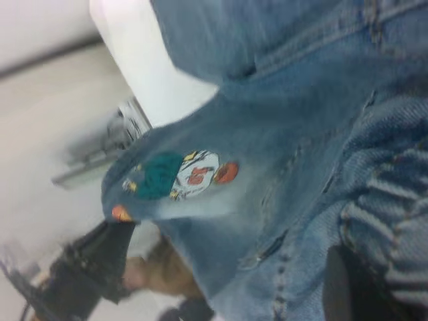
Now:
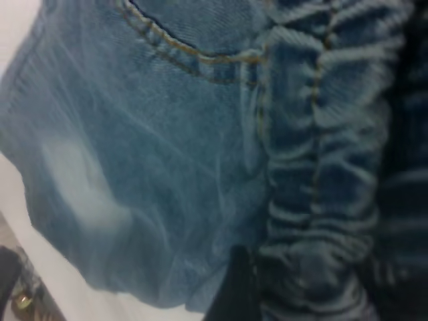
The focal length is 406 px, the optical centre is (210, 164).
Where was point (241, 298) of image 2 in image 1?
on the gripper
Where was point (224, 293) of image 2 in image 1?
on the gripper
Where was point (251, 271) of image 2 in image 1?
on the gripper
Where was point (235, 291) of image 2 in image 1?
on the gripper
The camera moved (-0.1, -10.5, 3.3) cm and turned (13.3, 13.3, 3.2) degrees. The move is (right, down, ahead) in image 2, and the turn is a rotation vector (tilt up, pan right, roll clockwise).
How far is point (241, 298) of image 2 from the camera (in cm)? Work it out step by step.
In image 1: it moves with the camera, so can't triangulate
Depth ≈ 9.3 cm
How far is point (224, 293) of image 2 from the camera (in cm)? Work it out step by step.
In image 1: it moves with the camera, so can't triangulate
Depth ≈ 9.7 cm
